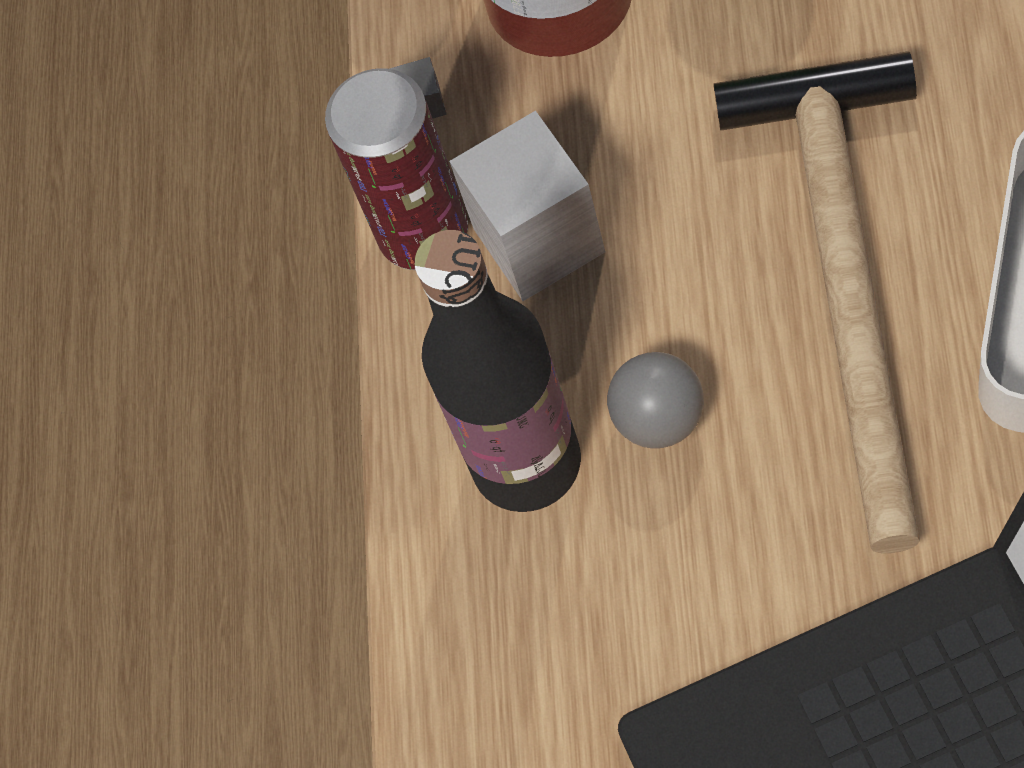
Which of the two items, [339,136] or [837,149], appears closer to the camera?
[339,136]

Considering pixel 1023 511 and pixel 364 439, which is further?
pixel 364 439

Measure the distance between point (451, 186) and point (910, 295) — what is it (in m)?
0.255

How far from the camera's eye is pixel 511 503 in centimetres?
117.8

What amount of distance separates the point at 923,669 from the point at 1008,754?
58mm

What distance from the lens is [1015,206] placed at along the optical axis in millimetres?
1214

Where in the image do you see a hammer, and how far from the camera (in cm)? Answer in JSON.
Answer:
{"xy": [844, 258], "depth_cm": 119.2}

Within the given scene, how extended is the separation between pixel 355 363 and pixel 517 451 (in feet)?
3.402

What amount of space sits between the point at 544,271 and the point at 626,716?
25.5 cm

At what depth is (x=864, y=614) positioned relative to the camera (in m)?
1.122

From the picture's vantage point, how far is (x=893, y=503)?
1.130 m

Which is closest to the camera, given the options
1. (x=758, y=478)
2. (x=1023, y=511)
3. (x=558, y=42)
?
(x=1023, y=511)

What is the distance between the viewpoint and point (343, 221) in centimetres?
220.8

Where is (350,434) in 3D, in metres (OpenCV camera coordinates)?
(-0.152, 0.048, 2.109)

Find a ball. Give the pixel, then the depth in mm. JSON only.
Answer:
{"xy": [655, 400], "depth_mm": 1149}

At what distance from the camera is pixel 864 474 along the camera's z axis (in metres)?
1.144

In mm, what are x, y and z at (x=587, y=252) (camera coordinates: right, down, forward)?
(42, -73, 1234)

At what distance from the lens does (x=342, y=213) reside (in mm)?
2212

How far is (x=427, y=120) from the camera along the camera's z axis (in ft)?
3.780
